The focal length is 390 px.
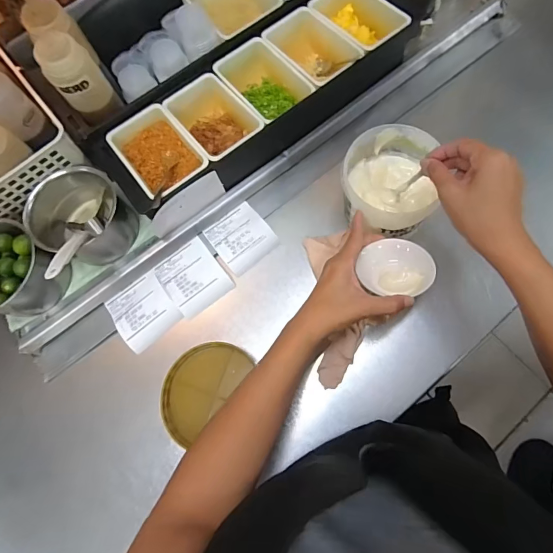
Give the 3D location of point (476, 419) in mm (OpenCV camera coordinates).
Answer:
(699, 492, 1371)

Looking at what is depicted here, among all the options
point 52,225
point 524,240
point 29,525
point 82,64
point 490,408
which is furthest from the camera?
point 490,408

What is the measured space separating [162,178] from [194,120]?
0.12 metres

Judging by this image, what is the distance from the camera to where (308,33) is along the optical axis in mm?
585

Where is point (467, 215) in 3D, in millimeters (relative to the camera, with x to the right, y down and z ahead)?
(173, -56, 342)

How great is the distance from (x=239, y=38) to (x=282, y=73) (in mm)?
78

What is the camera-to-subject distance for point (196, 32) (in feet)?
1.73

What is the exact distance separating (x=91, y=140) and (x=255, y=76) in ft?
0.88

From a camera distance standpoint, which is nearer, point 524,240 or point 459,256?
point 524,240

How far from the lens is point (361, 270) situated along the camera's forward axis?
45.6 centimetres

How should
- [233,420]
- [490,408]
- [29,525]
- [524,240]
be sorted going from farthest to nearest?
1. [490,408]
2. [29,525]
3. [233,420]
4. [524,240]

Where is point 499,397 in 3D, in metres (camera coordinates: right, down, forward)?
(0.756, 0.406, 1.326)

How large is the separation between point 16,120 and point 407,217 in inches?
19.37

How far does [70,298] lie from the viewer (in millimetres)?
560

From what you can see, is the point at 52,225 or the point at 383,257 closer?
the point at 383,257

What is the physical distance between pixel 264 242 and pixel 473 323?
0.29m

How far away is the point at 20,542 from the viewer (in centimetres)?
78.8

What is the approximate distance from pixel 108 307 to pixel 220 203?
21.0 centimetres

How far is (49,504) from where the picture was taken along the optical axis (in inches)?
32.61

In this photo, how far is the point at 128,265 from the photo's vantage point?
56.6 cm

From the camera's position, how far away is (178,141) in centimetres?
54.7

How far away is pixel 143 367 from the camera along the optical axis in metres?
0.93

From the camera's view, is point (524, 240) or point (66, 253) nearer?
point (524, 240)
